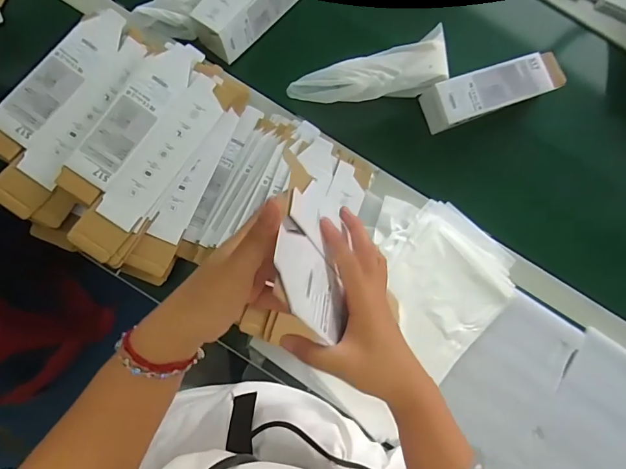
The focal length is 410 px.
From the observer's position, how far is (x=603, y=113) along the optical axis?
0.89m

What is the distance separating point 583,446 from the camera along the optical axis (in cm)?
56.2

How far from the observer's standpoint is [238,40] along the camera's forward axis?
0.60 m

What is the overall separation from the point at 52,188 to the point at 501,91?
2.046 feet

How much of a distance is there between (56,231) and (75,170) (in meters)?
0.09

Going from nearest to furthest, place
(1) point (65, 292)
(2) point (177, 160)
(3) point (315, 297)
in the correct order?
(3) point (315, 297) < (2) point (177, 160) < (1) point (65, 292)

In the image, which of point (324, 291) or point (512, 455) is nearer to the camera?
point (324, 291)

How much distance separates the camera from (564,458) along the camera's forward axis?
56.4 cm

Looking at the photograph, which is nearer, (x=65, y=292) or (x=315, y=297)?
(x=315, y=297)

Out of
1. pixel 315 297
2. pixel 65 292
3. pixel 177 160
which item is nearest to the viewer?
pixel 315 297

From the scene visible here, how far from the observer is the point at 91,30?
0.54 m

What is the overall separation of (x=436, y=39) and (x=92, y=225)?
1.778ft

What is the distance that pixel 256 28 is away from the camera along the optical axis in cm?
61.3

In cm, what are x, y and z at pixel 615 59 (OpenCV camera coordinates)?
(58.1, -33.7, 78.1)

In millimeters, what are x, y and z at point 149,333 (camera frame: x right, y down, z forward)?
(-111, 67, 275)

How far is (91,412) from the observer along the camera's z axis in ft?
0.91

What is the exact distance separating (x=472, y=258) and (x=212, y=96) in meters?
0.43

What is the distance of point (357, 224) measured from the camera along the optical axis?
0.38m

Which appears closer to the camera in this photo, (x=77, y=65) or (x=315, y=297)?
(x=315, y=297)

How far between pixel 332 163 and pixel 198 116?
0.19 meters

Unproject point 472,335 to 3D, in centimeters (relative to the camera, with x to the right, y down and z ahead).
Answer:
(22.4, 14.2, 57.1)

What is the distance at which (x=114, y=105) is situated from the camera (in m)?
0.52

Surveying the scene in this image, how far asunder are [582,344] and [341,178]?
41.9 centimetres
